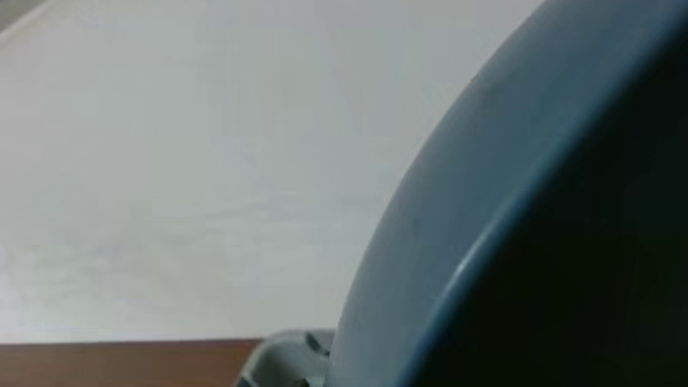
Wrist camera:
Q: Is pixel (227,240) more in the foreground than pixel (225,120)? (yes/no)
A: no
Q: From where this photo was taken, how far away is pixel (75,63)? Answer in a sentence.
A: The camera is separated from pixel (75,63) by 40.6 centimetres.
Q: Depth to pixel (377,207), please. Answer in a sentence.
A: The distance from the camera to pixel (377,207) comes out to 39.4 centimetres.
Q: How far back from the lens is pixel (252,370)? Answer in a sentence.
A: The estimated depth of pixel (252,370) from the camera is 37.1 centimetres.
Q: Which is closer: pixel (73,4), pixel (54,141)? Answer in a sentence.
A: In the depth comparison of pixel (73,4) and pixel (54,141), the closer one is pixel (73,4).
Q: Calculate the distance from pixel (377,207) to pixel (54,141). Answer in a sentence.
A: Pixel (377,207) and pixel (54,141) are 29.7 centimetres apart.
